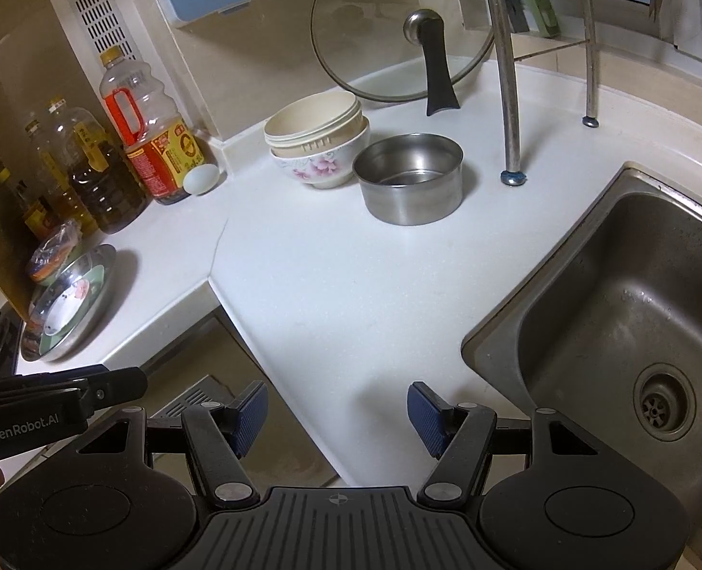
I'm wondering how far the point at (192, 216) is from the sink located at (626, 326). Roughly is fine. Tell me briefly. About 652 millimeters, straight-line.
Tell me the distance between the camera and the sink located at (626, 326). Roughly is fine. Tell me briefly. 398 millimeters or so.
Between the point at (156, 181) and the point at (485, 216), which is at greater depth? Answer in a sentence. The point at (156, 181) is farther.
